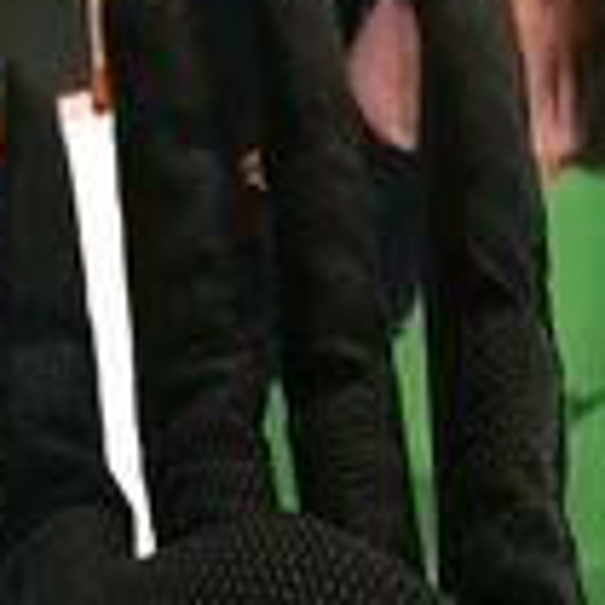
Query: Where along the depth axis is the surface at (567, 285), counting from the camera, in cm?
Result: around 138.4 centimetres
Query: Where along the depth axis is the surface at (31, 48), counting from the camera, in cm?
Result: around 29.1 centimetres
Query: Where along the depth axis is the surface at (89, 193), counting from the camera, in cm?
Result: around 35.8 centimetres
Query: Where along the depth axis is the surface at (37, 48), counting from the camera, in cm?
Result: around 29.7 centimetres
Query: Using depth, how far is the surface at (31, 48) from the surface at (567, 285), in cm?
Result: around 128.9 centimetres
